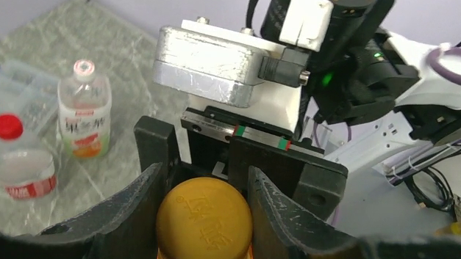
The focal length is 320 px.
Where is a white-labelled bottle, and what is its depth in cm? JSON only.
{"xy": [84, 114], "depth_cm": 50.0}
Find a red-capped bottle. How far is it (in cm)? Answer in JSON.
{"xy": [22, 162], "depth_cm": 44.7}
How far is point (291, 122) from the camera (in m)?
0.17
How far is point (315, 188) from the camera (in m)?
0.15
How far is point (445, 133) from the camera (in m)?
0.42
